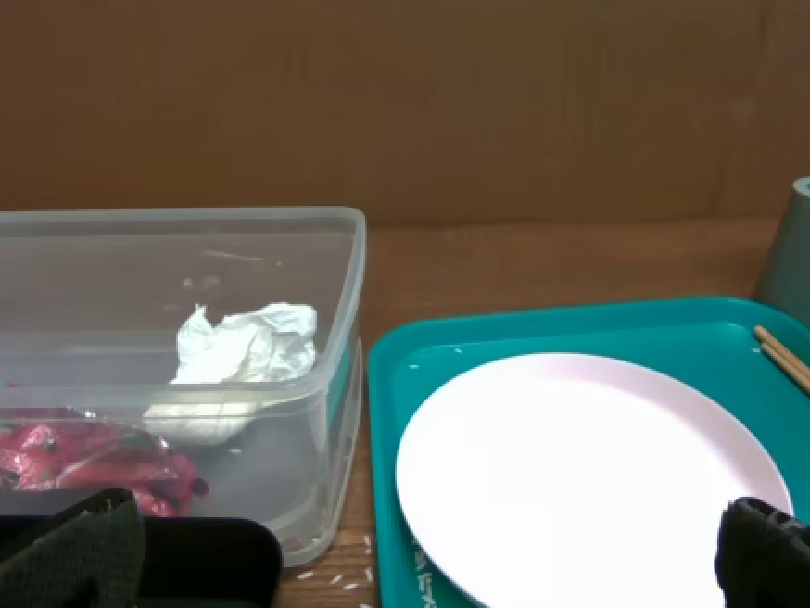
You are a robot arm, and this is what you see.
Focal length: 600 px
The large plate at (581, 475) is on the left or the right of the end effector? That's right.
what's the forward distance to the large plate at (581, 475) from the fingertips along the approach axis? Around 0.172 m forward.
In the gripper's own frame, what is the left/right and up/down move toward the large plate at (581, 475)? Move 0.077 m right and 0.143 m down.
